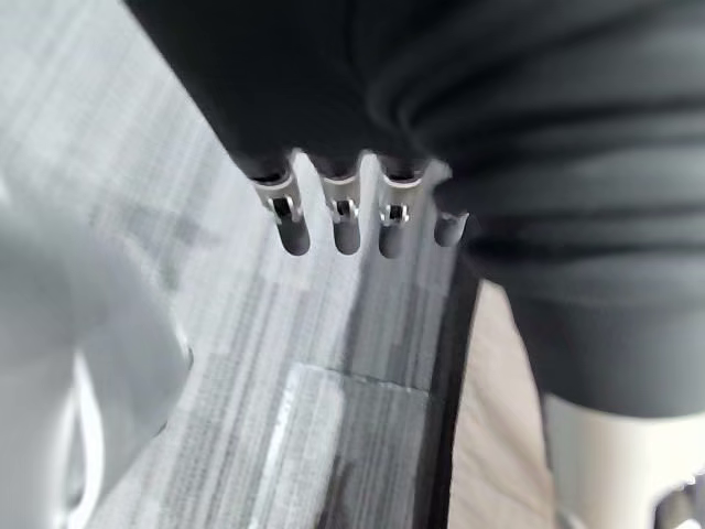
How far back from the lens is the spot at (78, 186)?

44.7 cm

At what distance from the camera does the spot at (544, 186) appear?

5.5 cm

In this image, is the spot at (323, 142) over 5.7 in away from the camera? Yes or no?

no

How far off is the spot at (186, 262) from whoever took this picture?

49.0 cm

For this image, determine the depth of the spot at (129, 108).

50.2 cm

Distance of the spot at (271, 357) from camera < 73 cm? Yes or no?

yes

